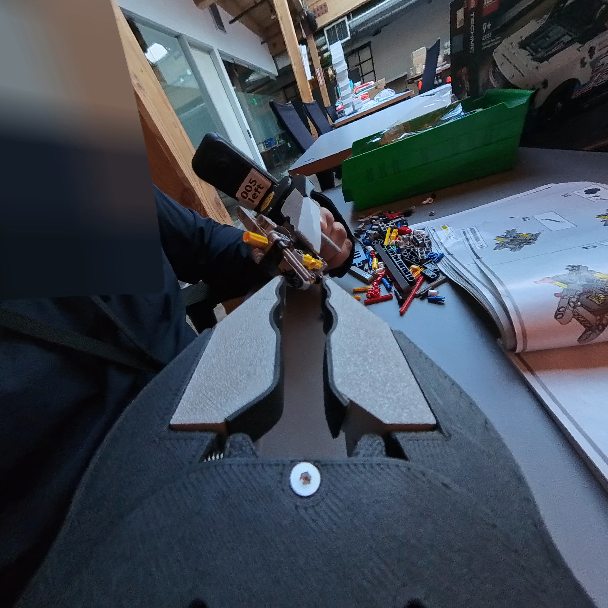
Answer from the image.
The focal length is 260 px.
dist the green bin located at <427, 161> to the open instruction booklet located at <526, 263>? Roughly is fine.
12 in
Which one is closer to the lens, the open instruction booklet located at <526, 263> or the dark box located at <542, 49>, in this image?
the open instruction booklet
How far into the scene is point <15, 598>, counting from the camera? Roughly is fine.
7 in
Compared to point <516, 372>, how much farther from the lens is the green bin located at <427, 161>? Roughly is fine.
10 in
